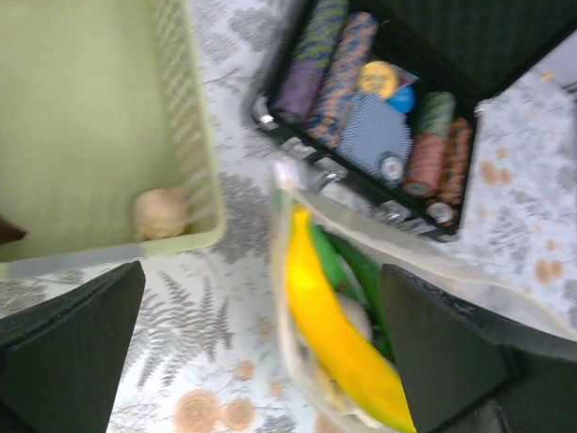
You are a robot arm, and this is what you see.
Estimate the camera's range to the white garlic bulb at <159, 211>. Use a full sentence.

The white garlic bulb at <159, 211> is at a depth of 31.4 cm.

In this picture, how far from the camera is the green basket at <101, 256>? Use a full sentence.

By my estimate, the green basket at <101, 256> is 25.4 cm from the camera.

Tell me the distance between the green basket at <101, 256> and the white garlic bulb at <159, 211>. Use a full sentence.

The green basket at <101, 256> and the white garlic bulb at <159, 211> sit about 7.0 cm from each other.

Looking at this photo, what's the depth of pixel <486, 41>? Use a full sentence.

Looking through the camera, pixel <486, 41> is about 52.9 cm away.

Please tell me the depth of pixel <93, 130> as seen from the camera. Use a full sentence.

Along the camera's viewing axis, pixel <93, 130> is 34.1 cm out.

